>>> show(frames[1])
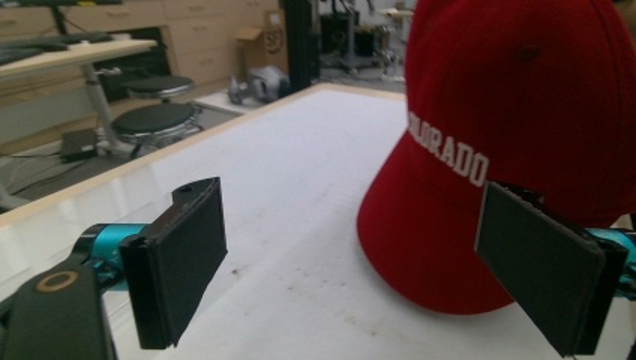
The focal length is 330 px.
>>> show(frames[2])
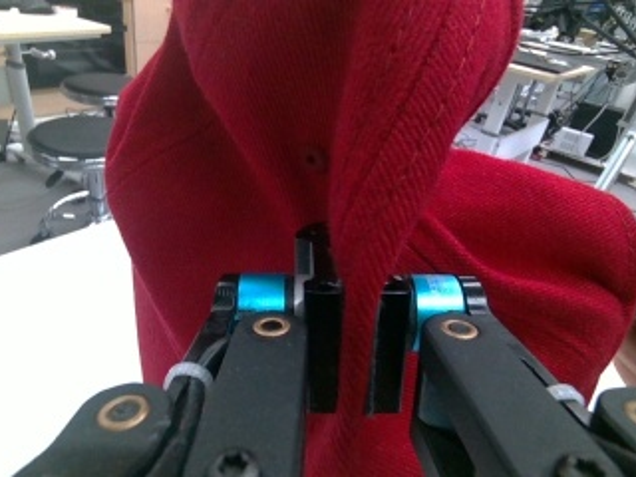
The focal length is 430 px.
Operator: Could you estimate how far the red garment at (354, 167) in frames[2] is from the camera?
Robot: 0.081 metres
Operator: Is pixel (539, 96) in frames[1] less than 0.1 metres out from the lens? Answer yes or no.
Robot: no
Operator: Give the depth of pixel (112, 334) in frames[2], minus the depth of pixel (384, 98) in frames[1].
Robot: -0.346 metres
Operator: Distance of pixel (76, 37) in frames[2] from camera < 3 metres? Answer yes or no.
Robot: yes
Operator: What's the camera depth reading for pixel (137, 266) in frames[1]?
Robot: 0.063 metres
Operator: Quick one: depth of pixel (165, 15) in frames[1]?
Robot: 2.312 metres
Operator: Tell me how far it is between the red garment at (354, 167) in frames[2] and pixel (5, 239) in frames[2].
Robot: 1.677 metres
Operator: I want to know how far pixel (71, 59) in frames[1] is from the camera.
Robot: 1.166 metres
